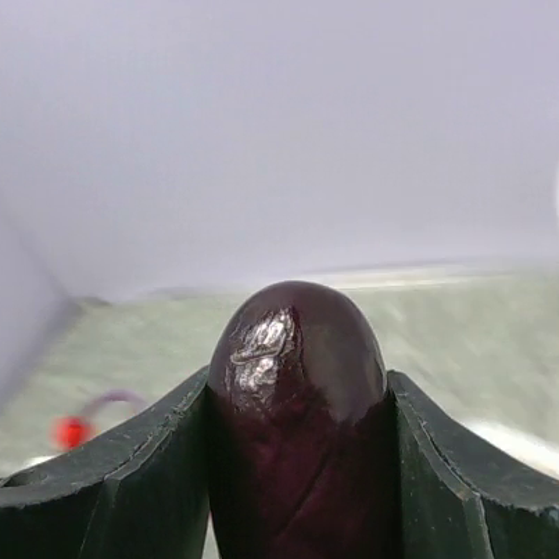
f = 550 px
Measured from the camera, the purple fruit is 112 mm away.
